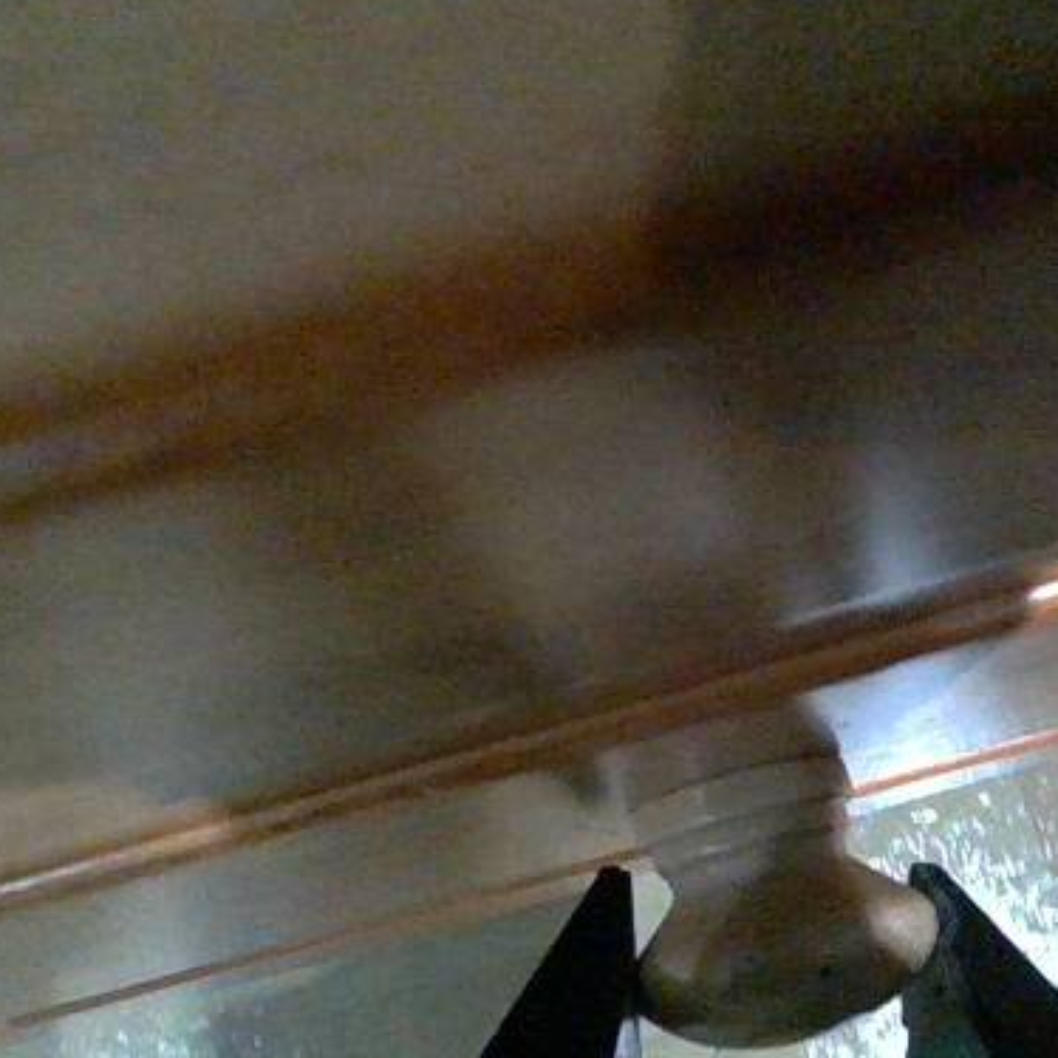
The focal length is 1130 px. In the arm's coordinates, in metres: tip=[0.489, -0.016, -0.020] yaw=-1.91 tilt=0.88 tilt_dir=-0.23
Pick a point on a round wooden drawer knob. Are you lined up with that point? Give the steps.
Round wooden drawer knob: pixel (782, 954)
Going straight down, the gripper lands at: (759, 904)
Error right in the image ≈ 0.001 m
Error up in the image ≈ -0.007 m
Image right, in the arm's axes = (cos(yaw), sin(yaw)) = (cos(-1.91), sin(-1.91)) = (-0.333, -0.943)
Image up, in the arm's axes = (-sin(yaw), cos(yaw)) = (0.943, -0.333)
Move = error right × image right + error up × image up = 0.001 × (-0.333, -0.943) + (-0.007) × (0.943, -0.333) = (-0.007, 0.001) m
New position = tip + move = (0.489, -0.016) + (-0.007, 0.001) = (0.482, -0.015) m
Length of the move = √((-0.007)² + 0.001²) = 0.007 m
Lined up (within 0.02 m)? 0.007 < 0.02, so yes
